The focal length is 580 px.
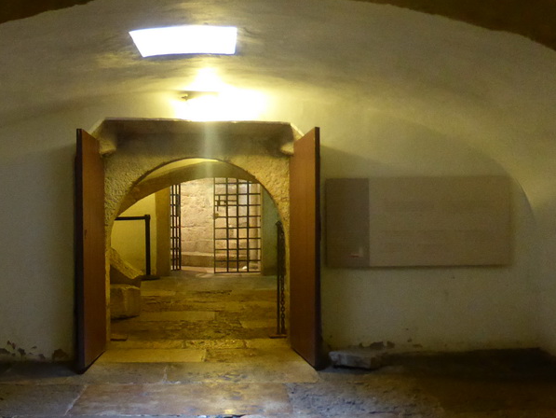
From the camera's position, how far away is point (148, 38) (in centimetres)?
341

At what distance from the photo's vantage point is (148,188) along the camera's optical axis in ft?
31.4

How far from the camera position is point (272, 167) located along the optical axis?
5.40 meters

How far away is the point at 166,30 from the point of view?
333cm

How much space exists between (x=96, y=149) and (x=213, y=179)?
10125 millimetres

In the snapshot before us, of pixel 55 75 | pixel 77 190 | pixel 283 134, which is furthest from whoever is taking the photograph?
pixel 283 134

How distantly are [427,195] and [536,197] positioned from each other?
858 millimetres

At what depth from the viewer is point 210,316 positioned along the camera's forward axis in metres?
6.97

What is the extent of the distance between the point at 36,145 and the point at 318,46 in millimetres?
2585

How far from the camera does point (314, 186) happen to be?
15.1 ft

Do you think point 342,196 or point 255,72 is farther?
point 342,196

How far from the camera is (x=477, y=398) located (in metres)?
3.87

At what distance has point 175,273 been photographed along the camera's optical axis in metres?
12.1

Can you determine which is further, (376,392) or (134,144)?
(134,144)

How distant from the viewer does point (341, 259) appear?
4.98 metres

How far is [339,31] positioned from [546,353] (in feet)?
11.1

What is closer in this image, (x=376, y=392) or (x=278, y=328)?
(x=376, y=392)

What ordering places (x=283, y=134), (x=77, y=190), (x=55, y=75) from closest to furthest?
(x=55, y=75)
(x=77, y=190)
(x=283, y=134)

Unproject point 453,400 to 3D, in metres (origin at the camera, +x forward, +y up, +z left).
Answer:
(3.83, -1.24, -1.12)

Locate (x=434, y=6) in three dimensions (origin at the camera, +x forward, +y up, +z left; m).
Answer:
(1.70, 0.56, -0.43)

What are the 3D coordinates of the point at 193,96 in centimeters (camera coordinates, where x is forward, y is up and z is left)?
(474, 92, 71)

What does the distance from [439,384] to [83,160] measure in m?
3.14

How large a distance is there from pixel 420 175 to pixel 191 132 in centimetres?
202
